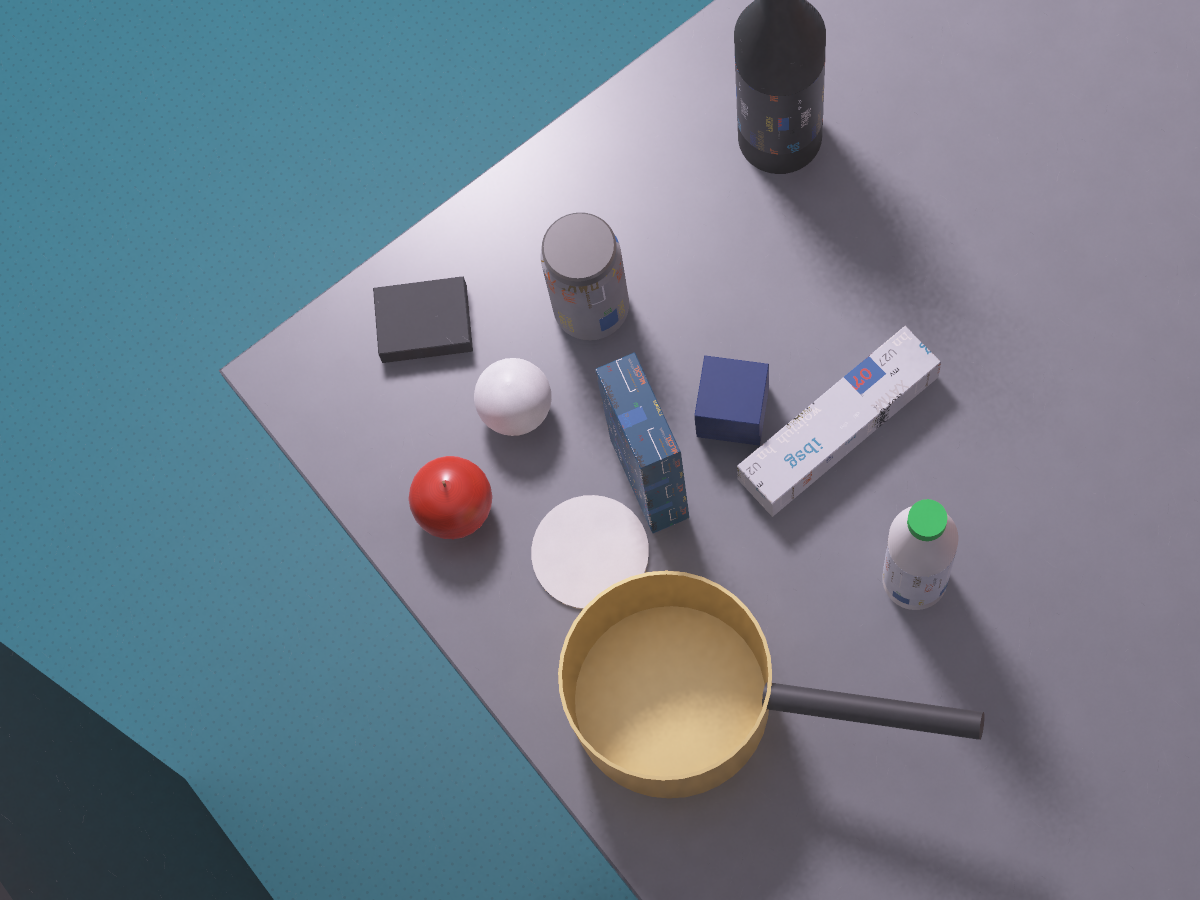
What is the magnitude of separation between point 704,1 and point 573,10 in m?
0.18

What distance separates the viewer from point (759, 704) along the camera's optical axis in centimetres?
188.4

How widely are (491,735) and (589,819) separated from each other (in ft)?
3.27

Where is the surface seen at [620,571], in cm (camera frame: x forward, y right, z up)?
(193.0, 1.7, -10.3)

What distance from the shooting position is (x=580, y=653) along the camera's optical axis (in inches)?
74.11

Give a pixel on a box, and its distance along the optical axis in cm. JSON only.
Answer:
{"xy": [422, 319], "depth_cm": 199.8}

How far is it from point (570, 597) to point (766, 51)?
482 millimetres

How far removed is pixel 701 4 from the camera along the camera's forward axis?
10.379 feet

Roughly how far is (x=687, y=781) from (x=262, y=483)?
1.31 m

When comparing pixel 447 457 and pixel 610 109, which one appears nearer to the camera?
pixel 447 457

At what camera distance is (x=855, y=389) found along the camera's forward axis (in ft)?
6.33

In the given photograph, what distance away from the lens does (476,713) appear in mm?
2865

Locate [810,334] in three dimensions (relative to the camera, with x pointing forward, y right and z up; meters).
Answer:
(1.990, 0.184, 0.101)

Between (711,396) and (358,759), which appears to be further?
(358,759)

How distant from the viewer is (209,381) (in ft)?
9.96

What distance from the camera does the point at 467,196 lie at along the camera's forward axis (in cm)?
205.8

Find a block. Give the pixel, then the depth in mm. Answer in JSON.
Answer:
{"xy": [732, 400], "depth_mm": 1917}

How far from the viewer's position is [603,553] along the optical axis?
6.352ft

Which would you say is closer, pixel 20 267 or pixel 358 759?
pixel 358 759
